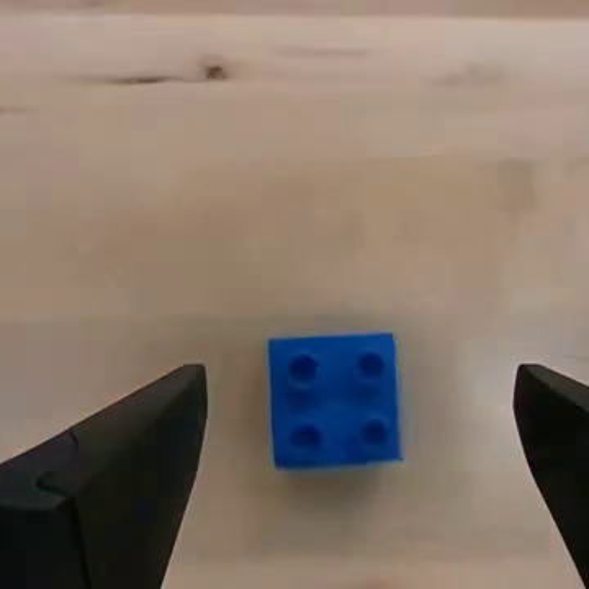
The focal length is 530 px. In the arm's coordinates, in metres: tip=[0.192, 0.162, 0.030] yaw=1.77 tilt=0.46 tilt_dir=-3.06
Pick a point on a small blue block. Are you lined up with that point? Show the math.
Small blue block: pixel (334, 401)
Spot straight below the gripper: (356, 387)
Gap right in the image ~ -0.006 m
Gap up in the image ~ -0.003 m
Image right, in the arm's axes = (cos(yaw), sin(yaw)) = (cos(1.77), sin(1.77)) = (-0.198, 0.980)
Image up, in the arm's axes = (-sin(yaw), cos(yaw)) = (-0.980, -0.198)
Move = gap right * image right + gap up * image up = -0.006 * (-0.198, 0.980) + (-0.003) * (-0.980, -0.198) = (0.004, -0.005) m
Target = tip + move = (0.192, 0.162) + (0.004, -0.005) = (0.196, 0.157) m
Distance to move = sqrt(0.004**2 + (-0.005)**2) = 0.006 m
Lined up (within 0.02 m)? 0.006 < 0.02, so yes
